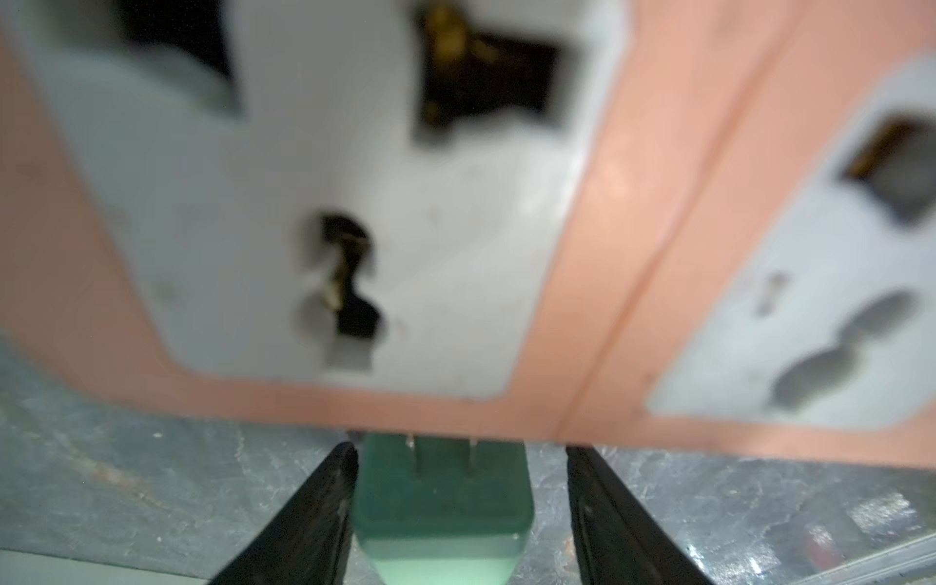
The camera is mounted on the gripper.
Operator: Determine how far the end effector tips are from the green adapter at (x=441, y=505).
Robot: 25 millimetres
